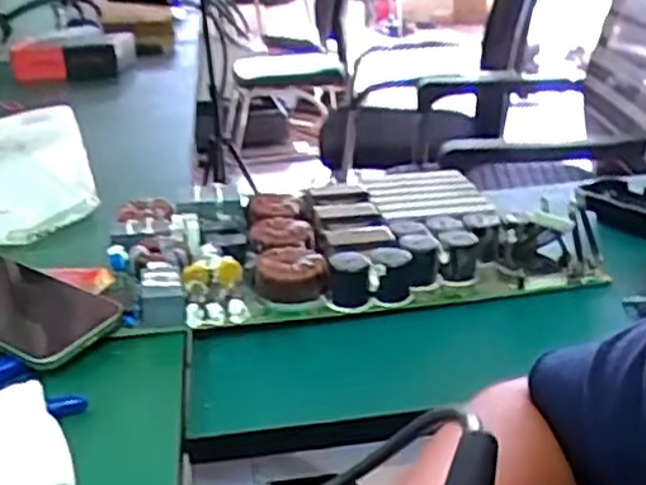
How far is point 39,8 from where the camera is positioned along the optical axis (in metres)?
2.224

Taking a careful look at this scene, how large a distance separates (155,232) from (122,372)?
0.502 feet

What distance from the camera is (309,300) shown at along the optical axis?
1.854ft

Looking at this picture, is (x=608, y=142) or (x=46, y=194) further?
(x=608, y=142)

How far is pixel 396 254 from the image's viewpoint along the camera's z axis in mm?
577

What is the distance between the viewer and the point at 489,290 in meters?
0.587

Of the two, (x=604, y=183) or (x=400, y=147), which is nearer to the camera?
(x=604, y=183)

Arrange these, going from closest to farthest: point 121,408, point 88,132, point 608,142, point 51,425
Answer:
1. point 51,425
2. point 121,408
3. point 608,142
4. point 88,132

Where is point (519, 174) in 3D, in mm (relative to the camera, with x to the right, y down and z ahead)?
(352, -121, 1408)

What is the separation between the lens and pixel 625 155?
1.333 meters

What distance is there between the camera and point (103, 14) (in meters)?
2.126

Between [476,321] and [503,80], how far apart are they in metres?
1.611

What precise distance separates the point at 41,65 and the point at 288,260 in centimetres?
117.6

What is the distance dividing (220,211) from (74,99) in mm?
1048

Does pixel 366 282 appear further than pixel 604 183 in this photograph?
No

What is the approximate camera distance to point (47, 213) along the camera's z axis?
0.724 metres

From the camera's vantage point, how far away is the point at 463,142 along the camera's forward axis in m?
1.391

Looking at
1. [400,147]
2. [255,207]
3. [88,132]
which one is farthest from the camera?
[400,147]

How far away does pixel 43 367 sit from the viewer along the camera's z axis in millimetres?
487

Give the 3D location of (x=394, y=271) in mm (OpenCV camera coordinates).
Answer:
(51, 20, 564)

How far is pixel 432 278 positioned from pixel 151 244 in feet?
0.712

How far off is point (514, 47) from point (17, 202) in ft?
5.383

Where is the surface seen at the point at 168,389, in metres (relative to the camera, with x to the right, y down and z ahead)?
(-0.099, 0.093, 0.500)
